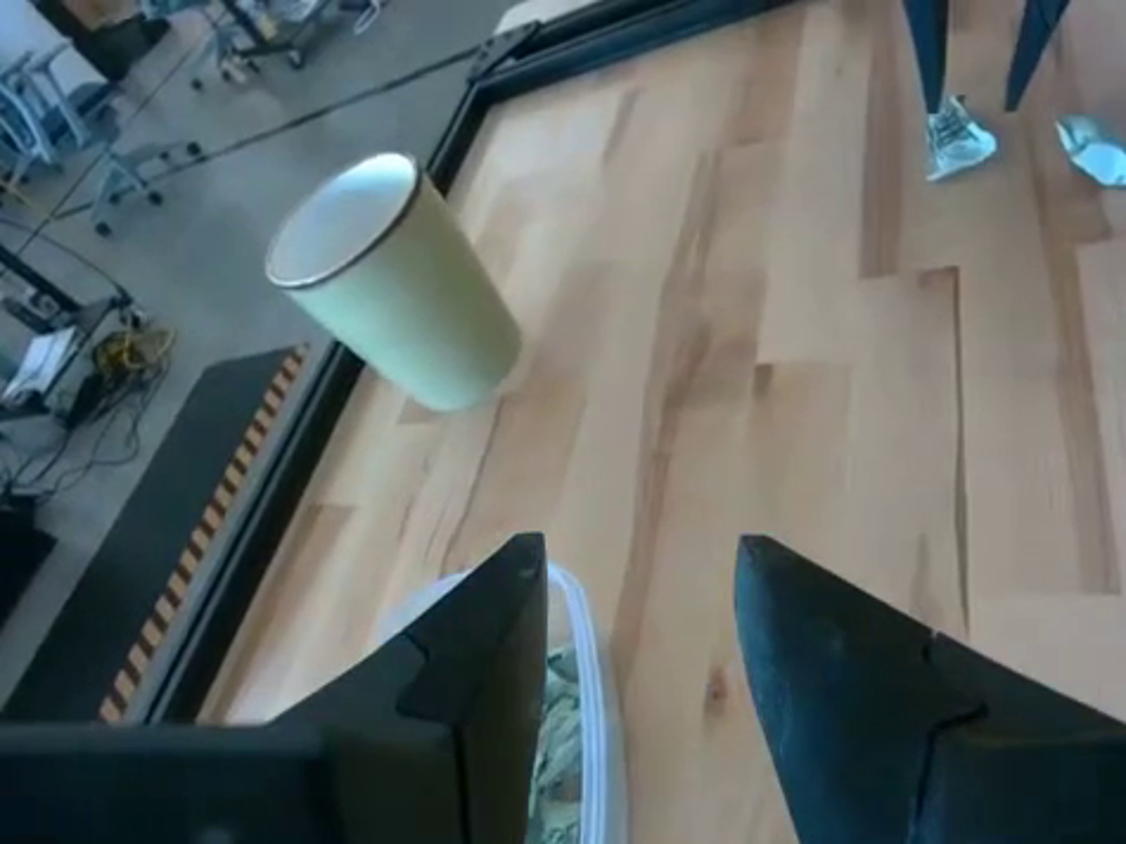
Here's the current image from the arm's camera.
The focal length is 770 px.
Quick check: width of the taller beige cup (cm)? About 8.2 cm.
What's the camera depth reading for the taller beige cup (cm)? About 36.0 cm.
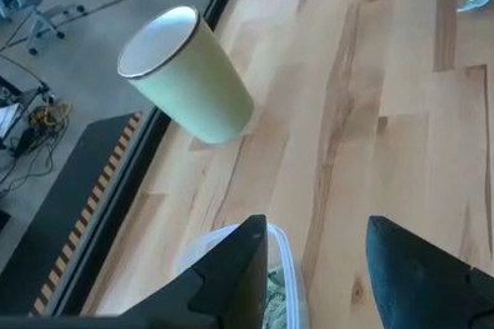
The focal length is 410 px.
What's the camera depth reading for the taller beige cup (cm)? About 35.8 cm.
